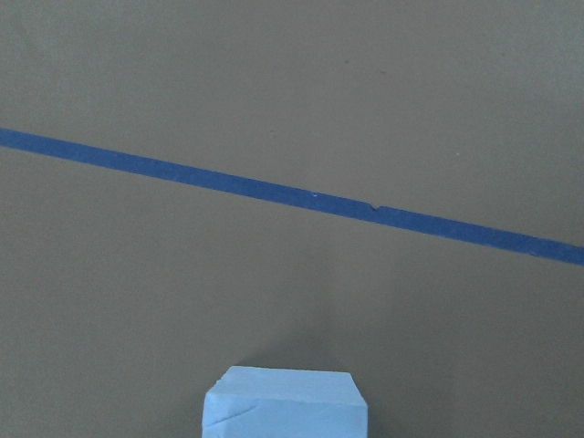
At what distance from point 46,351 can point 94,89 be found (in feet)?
0.466

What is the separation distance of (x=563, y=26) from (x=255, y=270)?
0.703 ft

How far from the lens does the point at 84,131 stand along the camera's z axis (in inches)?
9.13

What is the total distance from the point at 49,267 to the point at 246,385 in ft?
0.427

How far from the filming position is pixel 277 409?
0.143m

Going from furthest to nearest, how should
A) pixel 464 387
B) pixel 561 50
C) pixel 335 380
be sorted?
pixel 561 50 → pixel 464 387 → pixel 335 380

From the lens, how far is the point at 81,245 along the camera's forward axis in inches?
8.78

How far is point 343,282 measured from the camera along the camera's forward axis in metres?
0.216

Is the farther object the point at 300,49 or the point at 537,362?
the point at 300,49

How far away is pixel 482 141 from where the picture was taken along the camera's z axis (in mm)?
224

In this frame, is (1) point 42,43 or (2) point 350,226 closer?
(2) point 350,226

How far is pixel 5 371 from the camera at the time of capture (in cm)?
21.5

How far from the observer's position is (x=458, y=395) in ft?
0.670

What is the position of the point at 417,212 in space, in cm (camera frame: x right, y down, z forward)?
(6.5, -0.4, 21.9)

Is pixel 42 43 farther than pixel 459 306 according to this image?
Yes

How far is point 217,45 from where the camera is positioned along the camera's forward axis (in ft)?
0.776

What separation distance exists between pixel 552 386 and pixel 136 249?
0.218 meters

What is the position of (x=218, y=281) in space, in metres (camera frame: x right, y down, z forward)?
(-0.038, 0.031, 0.218)

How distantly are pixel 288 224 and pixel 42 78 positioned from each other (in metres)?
0.162

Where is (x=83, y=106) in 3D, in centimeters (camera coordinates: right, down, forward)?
(-11.5, -6.3, 23.4)

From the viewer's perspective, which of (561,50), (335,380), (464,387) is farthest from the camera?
(561,50)

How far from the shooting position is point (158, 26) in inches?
9.41

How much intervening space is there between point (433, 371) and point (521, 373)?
0.042 metres
